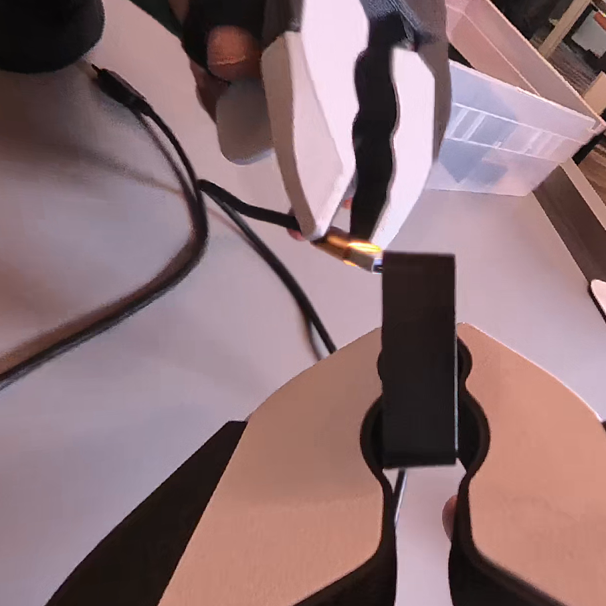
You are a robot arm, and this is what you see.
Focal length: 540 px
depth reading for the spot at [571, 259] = 504 mm
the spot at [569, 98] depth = 513 mm
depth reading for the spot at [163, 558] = 74 mm
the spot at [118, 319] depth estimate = 223 mm
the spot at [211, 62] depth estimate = 191 mm
